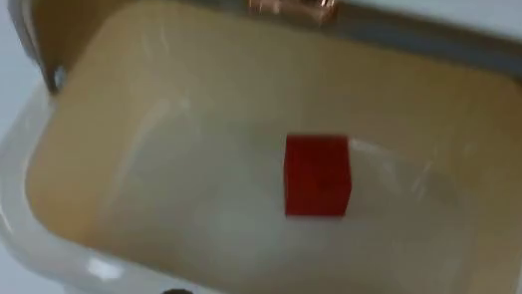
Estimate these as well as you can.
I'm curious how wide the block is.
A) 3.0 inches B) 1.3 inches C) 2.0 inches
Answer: C
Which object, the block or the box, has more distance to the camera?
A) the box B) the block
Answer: B
